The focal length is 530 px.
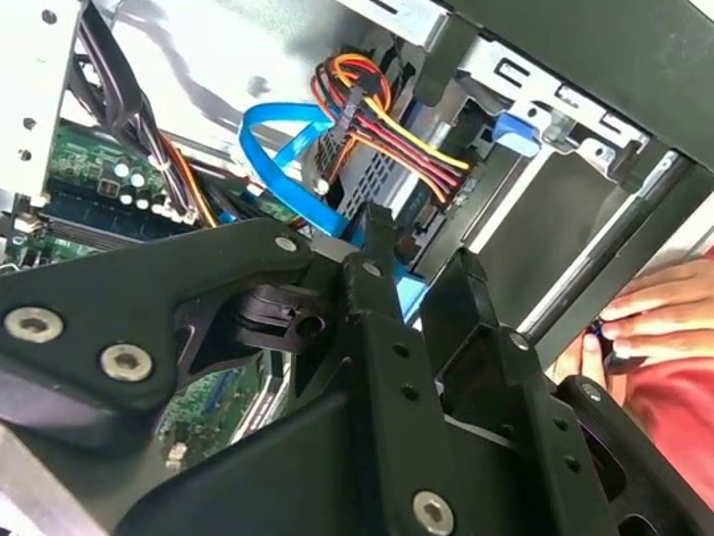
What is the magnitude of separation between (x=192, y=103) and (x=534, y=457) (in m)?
0.294

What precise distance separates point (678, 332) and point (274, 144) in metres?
0.373

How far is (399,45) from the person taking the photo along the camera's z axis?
255 mm

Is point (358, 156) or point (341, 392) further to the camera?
point (358, 156)

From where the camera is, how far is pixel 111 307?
0.077 meters

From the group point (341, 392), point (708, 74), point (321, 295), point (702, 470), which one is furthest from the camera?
point (702, 470)

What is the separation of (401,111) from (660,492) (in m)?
0.180

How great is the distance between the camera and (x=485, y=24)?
0.484 ft

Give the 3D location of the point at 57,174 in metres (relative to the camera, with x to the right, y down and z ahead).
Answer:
(-0.173, -0.054, 0.310)

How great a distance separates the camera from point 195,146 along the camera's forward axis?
330 millimetres

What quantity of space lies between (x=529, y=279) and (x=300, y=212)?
0.140 meters

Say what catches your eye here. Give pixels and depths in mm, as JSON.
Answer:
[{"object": "red-and-yellow power lead", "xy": [388, 129], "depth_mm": 184}]

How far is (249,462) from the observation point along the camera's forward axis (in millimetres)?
68

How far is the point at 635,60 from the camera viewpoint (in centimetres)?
16.2

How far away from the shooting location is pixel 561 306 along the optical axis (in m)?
0.227

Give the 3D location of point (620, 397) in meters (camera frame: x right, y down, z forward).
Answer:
(0.276, 0.136, 0.531)

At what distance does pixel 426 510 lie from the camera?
65 millimetres

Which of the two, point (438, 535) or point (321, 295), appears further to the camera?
point (321, 295)
